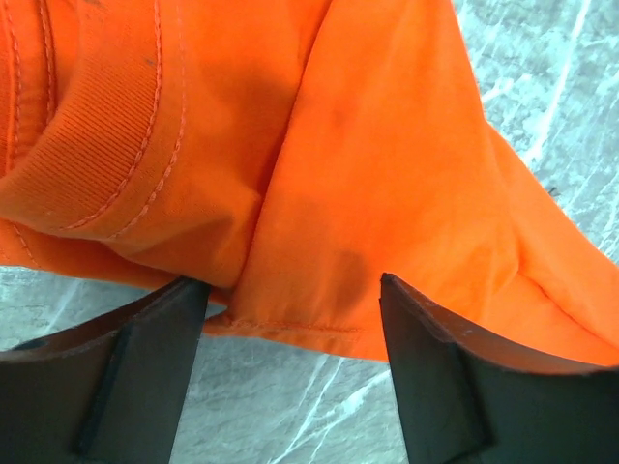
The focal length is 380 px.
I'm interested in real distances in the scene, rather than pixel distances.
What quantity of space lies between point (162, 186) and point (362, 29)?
0.10 meters

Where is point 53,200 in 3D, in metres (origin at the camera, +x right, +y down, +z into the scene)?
(-0.057, -0.008, 0.084)

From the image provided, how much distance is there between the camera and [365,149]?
15.0 cm

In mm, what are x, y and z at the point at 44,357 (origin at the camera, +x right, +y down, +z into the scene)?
(-44, 21, 63)

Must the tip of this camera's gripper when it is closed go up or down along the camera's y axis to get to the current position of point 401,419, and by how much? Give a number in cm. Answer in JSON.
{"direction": "down", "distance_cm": 3.9}

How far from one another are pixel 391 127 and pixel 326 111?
0.108 feet

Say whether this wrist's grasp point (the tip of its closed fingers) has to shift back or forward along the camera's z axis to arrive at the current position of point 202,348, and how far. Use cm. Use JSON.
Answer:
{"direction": "forward", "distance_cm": 2.6}

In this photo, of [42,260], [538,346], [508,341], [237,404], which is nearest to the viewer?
[508,341]

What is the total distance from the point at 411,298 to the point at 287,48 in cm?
9.2

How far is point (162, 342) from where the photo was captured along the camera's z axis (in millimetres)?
106

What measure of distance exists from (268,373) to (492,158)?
0.16 m

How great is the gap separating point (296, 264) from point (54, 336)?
0.08m

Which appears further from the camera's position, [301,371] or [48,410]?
[301,371]

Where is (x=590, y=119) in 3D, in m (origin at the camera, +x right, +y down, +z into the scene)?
(0.190, -0.077, 0.251)

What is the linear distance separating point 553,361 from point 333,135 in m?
0.10

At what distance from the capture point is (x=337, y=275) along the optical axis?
0.513ft

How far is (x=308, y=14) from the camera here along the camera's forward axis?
13.4 cm

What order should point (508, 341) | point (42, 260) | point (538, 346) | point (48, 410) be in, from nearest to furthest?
point (48, 410), point (508, 341), point (42, 260), point (538, 346)

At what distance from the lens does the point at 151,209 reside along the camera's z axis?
0.10 meters

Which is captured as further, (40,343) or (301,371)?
(301,371)

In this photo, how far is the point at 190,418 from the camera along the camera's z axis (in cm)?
18.4

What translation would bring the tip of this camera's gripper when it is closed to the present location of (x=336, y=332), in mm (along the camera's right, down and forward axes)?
(18, 26, 19)

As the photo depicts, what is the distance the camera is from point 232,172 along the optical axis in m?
0.12

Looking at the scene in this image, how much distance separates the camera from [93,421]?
0.238 ft

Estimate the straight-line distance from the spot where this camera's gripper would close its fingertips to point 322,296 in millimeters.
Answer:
15

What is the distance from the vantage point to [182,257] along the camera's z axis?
0.12 m

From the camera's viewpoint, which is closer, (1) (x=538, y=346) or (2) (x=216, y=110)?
(2) (x=216, y=110)
